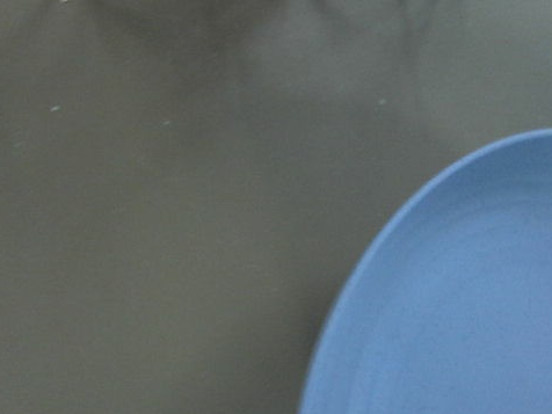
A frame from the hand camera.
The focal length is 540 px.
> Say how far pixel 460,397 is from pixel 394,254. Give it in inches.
Approximately 2.4 in.
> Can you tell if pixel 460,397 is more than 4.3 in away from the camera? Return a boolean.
True
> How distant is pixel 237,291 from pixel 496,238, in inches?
Approximately 3.9 in.
